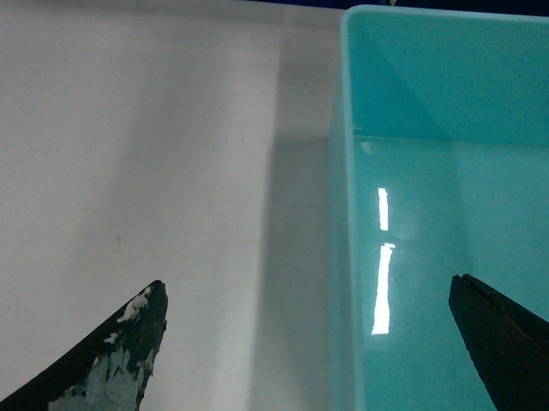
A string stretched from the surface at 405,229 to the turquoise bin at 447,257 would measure 33 mm.
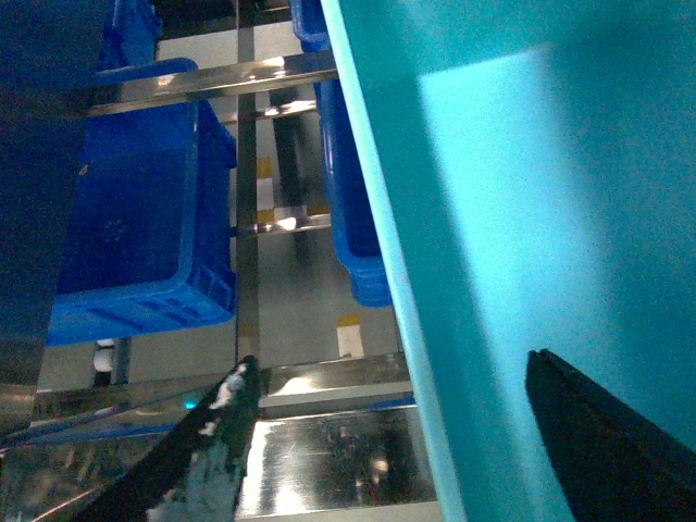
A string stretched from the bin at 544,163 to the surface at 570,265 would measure 47 mm.
